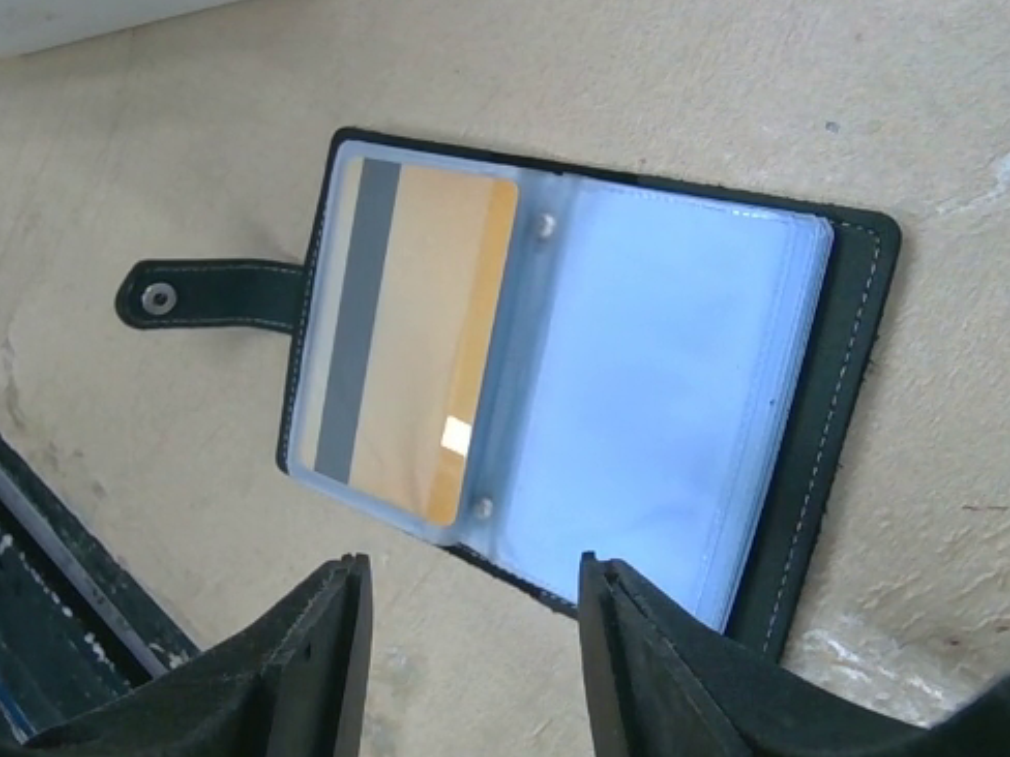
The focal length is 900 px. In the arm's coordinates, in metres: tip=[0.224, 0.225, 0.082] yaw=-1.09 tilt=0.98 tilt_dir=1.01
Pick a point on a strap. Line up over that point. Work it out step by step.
Strap: pixel (176, 294)
Spot straight below the gripper: (651, 494)
Offset right in the image ≈ -0.136 m
Offset up in the image ≈ 0.050 m
Image right, in the arm's axes = (cos(yaw), sin(yaw)) = (cos(-1.09), sin(-1.09)) = (0.462, -0.887)
Image up, in the arm's axes = (-sin(yaw), cos(yaw)) = (0.887, 0.462)
Move = offset right × image right + offset up × image up = -0.136 × (0.462, -0.887) + 0.050 × (0.887, 0.462) = (-0.018, 0.144) m
New position = tip + move = (0.224, 0.225) + (-0.018, 0.144) = (0.206, 0.369) m
Distance to move = √((-0.018)² + 0.144²) = 0.145 m
Lined up before moving (within 0.02 m)? 0.145 ≥ 0.02, so no
